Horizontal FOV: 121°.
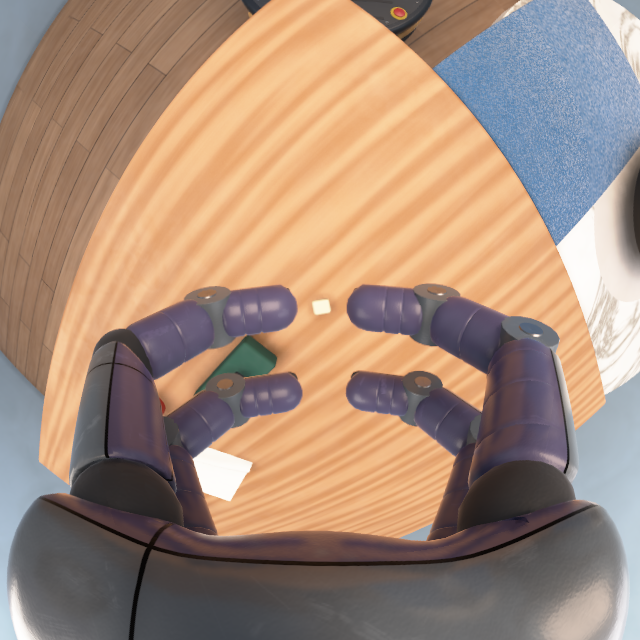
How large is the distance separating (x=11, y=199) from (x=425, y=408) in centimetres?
199.0

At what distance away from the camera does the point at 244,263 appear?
1.174 ft

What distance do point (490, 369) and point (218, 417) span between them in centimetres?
10.5

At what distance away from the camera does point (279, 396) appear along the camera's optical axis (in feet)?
0.437

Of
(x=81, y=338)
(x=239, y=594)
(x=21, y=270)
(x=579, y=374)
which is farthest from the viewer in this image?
(x=21, y=270)

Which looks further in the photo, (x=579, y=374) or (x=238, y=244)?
(x=579, y=374)

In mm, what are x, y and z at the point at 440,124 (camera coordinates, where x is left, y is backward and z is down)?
(-138, -279, -224)

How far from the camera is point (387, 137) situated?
290 mm

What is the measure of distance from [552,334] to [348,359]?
348 millimetres

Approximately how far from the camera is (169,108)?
0.267 meters

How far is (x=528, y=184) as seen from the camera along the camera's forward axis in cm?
30.7

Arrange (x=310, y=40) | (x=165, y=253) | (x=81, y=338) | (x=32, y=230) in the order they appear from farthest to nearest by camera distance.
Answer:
(x=32, y=230)
(x=81, y=338)
(x=165, y=253)
(x=310, y=40)

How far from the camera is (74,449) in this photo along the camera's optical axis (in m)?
0.042

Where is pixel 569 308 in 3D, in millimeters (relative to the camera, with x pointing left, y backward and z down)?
(-409, -380, -19)

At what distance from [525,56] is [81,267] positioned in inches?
27.43

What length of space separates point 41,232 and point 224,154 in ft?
4.910

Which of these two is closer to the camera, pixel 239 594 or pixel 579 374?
pixel 239 594

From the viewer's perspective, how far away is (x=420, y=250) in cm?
34.9

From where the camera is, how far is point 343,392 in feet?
1.464

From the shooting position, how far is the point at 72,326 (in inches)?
15.75

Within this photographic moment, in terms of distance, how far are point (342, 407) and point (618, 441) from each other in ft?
4.581

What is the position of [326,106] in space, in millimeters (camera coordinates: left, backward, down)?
(-7, -275, -233)
